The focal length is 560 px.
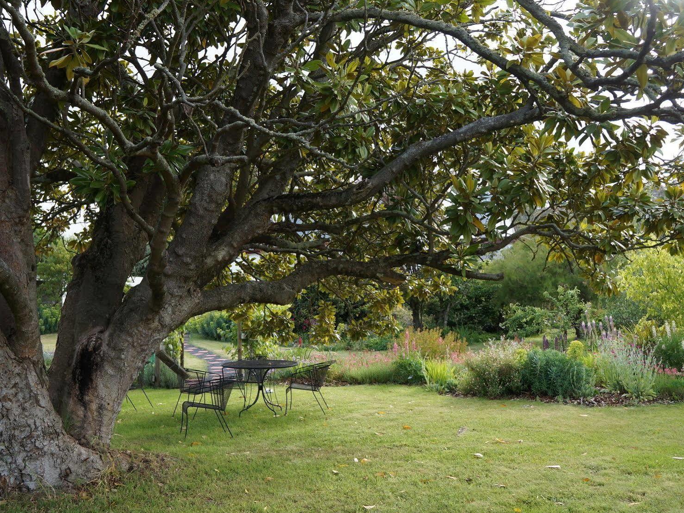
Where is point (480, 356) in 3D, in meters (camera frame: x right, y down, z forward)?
(2.62, 1.90, 10.71)

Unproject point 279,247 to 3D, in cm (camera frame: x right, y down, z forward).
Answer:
(-66, -10, 587)

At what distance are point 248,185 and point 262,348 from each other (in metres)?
6.53

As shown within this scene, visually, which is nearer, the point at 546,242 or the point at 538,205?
the point at 538,205

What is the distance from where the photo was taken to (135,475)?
16.1 feet

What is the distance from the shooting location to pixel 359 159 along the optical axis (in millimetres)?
4730

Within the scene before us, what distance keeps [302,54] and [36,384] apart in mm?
3622

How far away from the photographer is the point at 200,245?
4790mm

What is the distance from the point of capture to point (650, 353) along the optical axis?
34.5 feet

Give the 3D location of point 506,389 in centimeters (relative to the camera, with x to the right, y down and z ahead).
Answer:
(295, 240, 1019)

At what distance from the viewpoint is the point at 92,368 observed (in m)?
4.59

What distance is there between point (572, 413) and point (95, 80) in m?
7.74

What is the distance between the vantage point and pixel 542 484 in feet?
17.0

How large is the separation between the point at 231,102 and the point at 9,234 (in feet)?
7.59

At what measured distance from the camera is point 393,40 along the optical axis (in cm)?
548

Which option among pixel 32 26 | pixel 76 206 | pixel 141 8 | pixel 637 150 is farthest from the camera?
pixel 76 206

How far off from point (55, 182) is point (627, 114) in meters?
5.22

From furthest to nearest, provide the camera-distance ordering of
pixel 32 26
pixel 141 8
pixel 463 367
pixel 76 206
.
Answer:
pixel 463 367 > pixel 76 206 > pixel 32 26 > pixel 141 8

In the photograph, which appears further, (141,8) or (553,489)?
(553,489)

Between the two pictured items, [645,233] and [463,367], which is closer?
[645,233]

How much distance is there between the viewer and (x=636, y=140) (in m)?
4.16

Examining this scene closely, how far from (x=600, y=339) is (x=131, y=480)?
34.4ft

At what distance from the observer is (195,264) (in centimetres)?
477
